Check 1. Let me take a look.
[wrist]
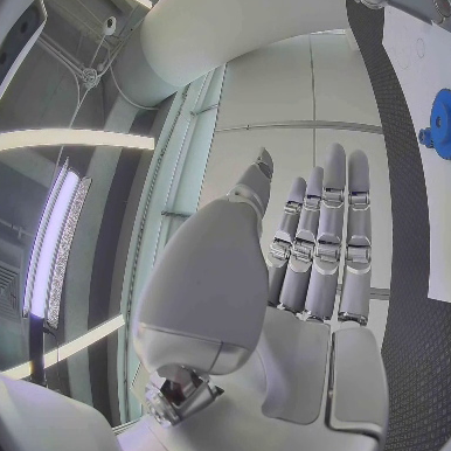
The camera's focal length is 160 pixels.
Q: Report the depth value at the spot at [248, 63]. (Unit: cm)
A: Approximately 130 cm.
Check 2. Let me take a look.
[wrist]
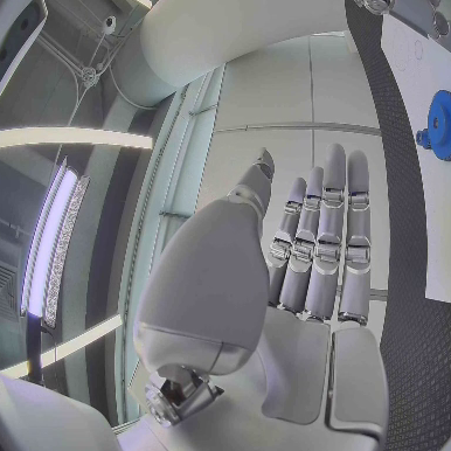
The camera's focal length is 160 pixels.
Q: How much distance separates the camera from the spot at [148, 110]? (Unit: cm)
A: Approximately 159 cm.
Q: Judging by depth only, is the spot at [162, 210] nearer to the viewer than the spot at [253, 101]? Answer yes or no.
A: No.
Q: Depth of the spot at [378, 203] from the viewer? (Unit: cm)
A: Approximately 70 cm.
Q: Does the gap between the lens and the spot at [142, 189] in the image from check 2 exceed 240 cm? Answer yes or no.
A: No.
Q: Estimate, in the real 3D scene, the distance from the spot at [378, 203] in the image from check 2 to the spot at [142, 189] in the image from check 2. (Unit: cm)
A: Approximately 196 cm.
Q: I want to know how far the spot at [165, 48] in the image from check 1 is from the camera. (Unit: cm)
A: Approximately 102 cm.
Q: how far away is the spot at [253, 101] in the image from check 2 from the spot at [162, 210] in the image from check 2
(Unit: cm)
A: Approximately 129 cm.
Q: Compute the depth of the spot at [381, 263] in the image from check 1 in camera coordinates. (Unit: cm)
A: Approximately 65 cm.
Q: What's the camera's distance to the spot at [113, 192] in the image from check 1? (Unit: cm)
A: Approximately 161 cm.
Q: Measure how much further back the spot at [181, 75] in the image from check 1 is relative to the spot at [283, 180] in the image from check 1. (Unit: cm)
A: Approximately 27 cm.
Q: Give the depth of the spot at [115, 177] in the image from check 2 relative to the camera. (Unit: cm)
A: Approximately 161 cm.
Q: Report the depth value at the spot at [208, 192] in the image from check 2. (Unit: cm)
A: Approximately 131 cm.
